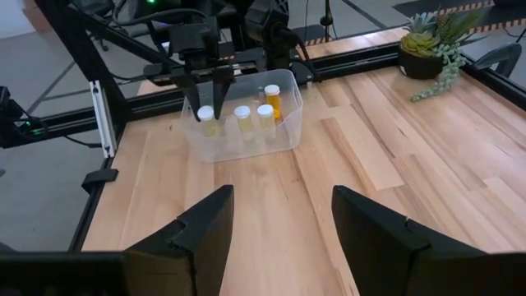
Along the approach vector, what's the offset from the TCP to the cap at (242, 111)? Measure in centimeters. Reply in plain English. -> Close to 34.0 centimeters.
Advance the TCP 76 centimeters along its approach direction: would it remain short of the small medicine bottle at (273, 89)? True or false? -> False
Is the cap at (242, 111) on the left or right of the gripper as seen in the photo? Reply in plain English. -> Left, as far as I can tell.
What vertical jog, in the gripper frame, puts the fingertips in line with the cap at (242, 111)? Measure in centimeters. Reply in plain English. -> Move the gripper 4.0 centimeters down.
